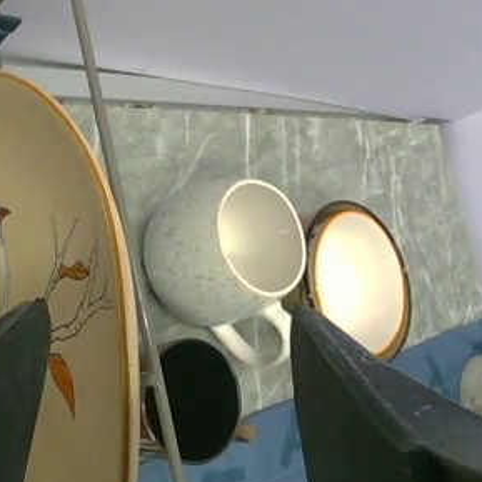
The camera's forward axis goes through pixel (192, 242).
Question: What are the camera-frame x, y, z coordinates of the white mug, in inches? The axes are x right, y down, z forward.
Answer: [0.3, 0.3, 15.5]

